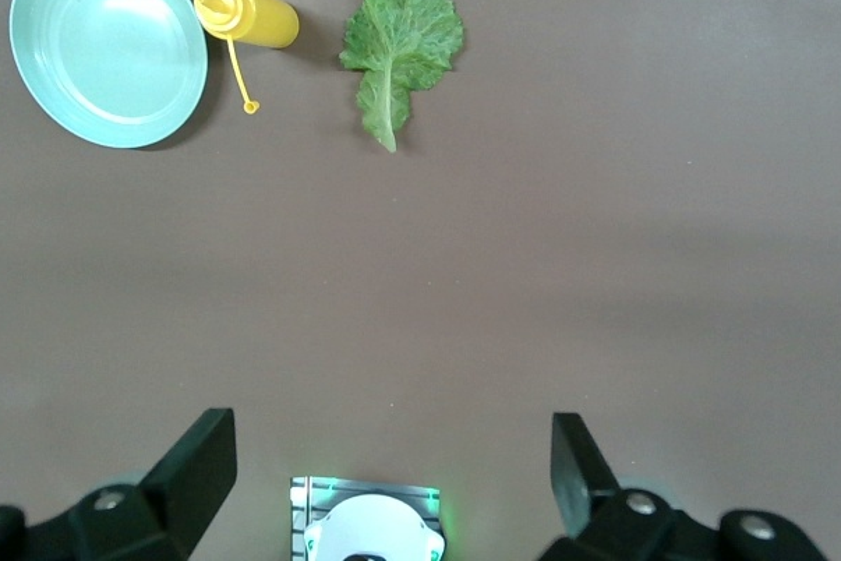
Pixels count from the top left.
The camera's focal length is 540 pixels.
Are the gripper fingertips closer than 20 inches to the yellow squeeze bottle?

Yes

